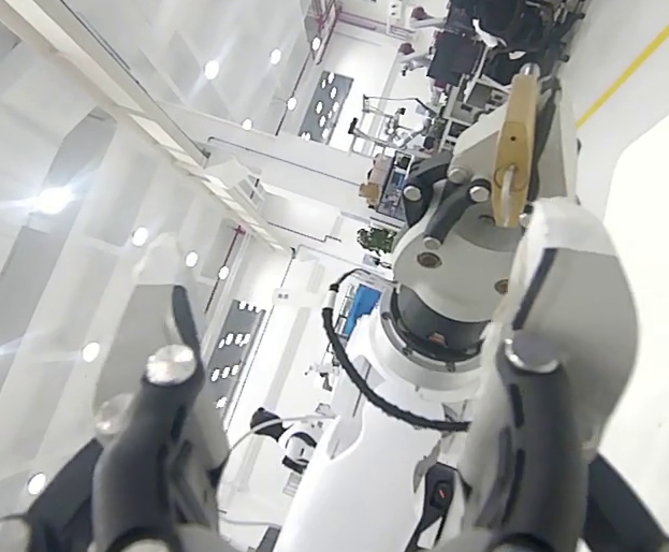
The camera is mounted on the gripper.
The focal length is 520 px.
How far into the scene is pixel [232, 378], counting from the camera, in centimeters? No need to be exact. 756 cm
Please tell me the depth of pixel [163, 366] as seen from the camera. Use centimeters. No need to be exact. 11 cm
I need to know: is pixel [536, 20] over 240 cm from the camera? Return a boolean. true
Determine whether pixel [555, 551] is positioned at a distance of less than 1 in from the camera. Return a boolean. false
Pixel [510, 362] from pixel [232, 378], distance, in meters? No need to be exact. 7.73 m
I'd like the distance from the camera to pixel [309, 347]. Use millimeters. 7204 mm
